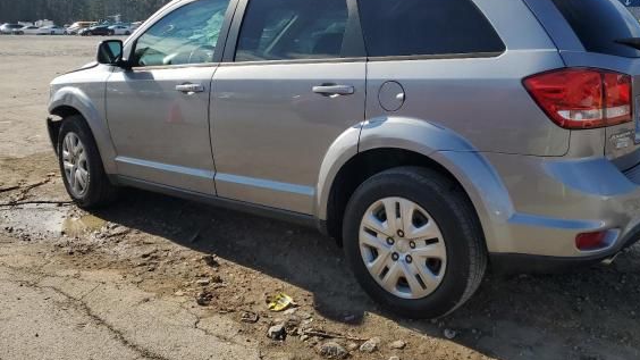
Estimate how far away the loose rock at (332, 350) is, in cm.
289.8
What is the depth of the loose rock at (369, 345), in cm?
294.9
